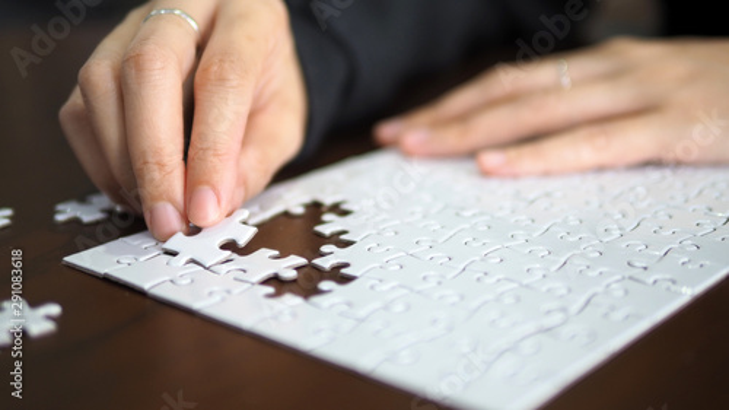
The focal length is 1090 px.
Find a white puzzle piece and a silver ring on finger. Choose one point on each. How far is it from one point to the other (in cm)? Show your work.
White puzzle piece: at (197, 289), depth ≈ 34.8 cm
Silver ring on finger: at (174, 13), depth ≈ 42.7 cm
Offset in the image plane ≈ 10.4 cm
Depth offset = 42.7 - 34.8 = 7.9 cm
Total distance = √(offset in the image plane² + depth offset²) = √(10.4² + 7.9²) = 13.1 cm
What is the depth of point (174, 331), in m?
0.329
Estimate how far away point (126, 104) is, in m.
0.397
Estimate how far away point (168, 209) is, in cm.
38.7
